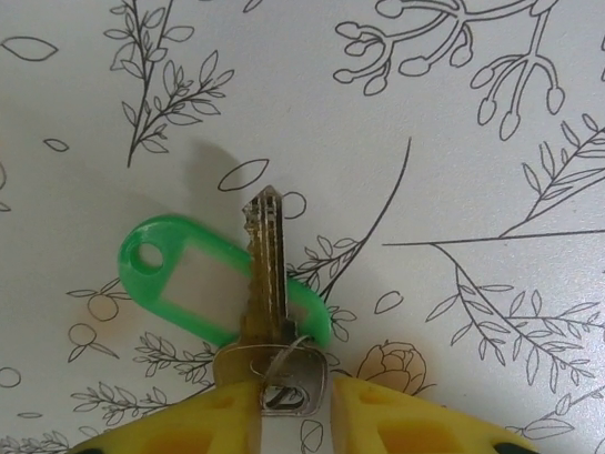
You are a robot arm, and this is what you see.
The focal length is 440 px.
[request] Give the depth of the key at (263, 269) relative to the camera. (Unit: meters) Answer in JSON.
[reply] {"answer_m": 0.090}
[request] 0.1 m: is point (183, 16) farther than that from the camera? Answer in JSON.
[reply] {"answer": false}
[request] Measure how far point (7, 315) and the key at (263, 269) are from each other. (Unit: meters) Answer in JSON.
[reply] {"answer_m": 0.060}
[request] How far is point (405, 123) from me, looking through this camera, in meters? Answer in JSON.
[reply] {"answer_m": 0.084}
